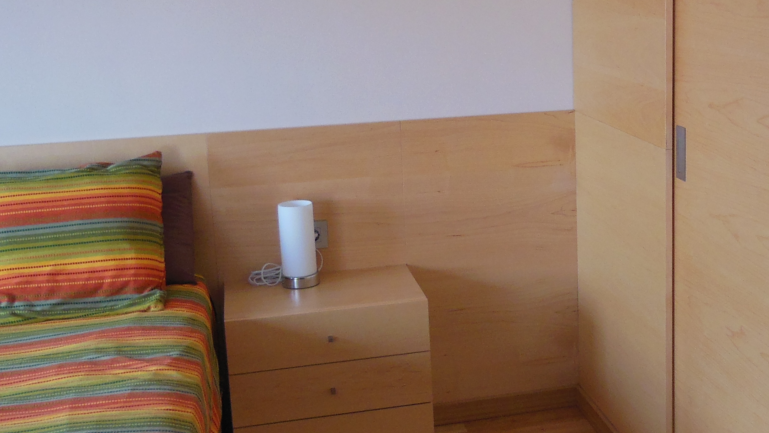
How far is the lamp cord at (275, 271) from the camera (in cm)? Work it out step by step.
Edge pixels: (249, 283), (323, 265)
Actual size ≈ 23.1 cm
Apparent size = sqrt((323 - 249)^2 + (283 - 265)^2) = 76 px
Focal length ≈ 1040 px
Distance from the camera = focal length * actual size / apparent size = 1040 * 23.1 / 76 = 316.1 cm
